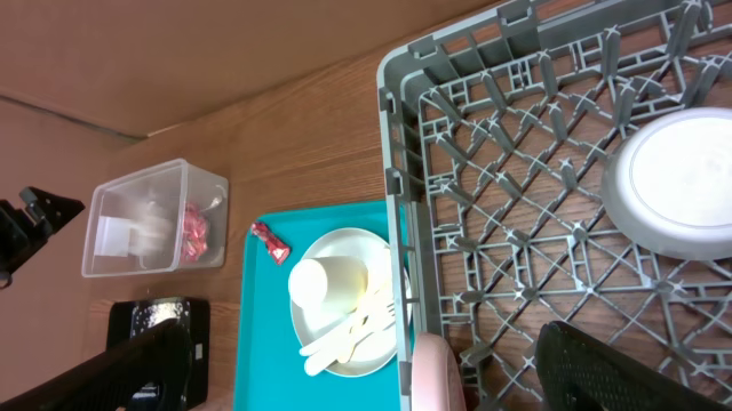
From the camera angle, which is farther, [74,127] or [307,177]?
[74,127]

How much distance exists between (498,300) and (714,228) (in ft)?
0.632

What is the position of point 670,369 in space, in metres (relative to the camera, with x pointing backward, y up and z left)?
(-0.313, -0.141, -0.262)

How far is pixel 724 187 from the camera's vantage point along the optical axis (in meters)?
0.254

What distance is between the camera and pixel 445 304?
1.379ft

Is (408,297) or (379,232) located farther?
(379,232)

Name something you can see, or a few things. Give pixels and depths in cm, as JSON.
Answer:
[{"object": "white bowl", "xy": [681, 184], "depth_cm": 26.7}]

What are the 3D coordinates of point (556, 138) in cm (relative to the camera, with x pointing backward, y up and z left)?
(-39.6, 7.0, -20.8)

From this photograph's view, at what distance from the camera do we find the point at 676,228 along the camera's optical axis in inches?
10.49

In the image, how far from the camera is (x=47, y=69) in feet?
2.068

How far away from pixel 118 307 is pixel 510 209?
0.775 metres

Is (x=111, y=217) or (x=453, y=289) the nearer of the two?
(x=453, y=289)

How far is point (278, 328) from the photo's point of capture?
55.3 centimetres

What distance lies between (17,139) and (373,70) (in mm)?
819

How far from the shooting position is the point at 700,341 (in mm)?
307

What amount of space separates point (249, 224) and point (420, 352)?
42.7cm

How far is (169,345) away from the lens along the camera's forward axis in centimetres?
8.6

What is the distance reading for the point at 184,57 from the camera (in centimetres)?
58.7
